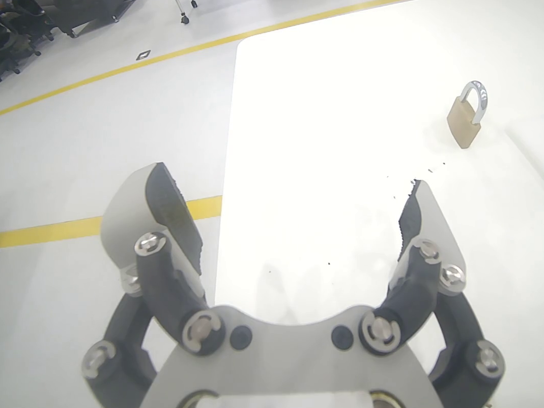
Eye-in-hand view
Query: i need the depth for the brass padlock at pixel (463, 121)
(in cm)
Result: 23.9 centimeters.
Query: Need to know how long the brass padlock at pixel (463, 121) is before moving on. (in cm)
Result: 6.1 centimeters.
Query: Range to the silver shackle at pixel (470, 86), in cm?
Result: 22.3 centimeters.
